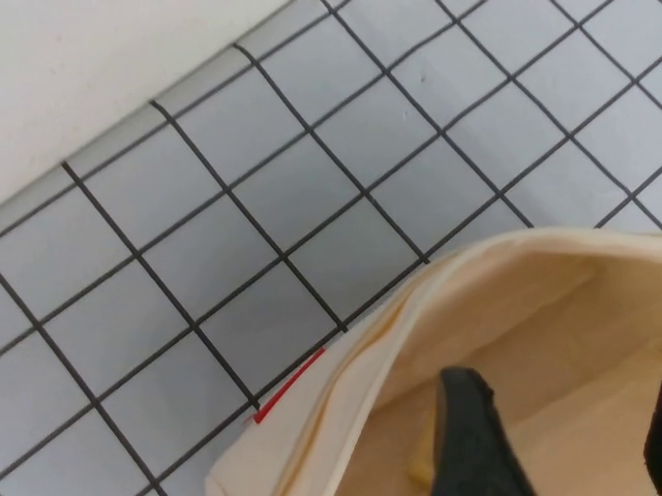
the eraser located at (419, 470) z distance from camera (centimetres) = 26.7
which farther the point at (143, 282) or the point at (491, 425) = point at (143, 282)
extra depth of the point at (371, 169) over the point at (163, 474) (centimetres) = 5.1
the point at (328, 163) depth (from camera) (centimetres) = 31.1
